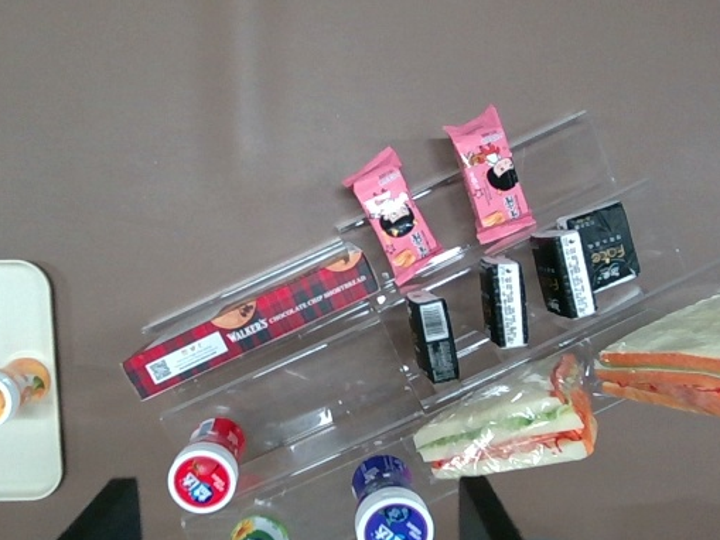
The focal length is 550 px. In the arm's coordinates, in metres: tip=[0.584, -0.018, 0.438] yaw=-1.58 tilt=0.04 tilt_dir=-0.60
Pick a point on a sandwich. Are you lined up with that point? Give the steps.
Sandwich: at (528, 420)
Going straight down, the gripper lands at: (321, 318)
Gap right in the image: about 0.143 m
Gap up in the image: about -0.057 m
Image right, in the arm's axes = (cos(yaw), sin(yaw)) = (cos(-1.58), sin(-1.58)) = (-0.009, -1.000)
Image up, in the arm's axes = (-sin(yaw), cos(yaw)) = (1.000, -0.009)
Move = gap right * image right + gap up * image up = 0.143 * (-0.009, -1.000) + (-0.057) * (1.000, -0.009) = (-0.058, -0.142) m
New position = tip + move = (0.584, -0.018) + (-0.058, -0.142) = (0.526, -0.160) m
Distance to move = sqrt((-0.058)^2 + (-0.142)^2) = 0.153 m
Lined up (within 0.02 m)? 0.153 >= 0.02, so no
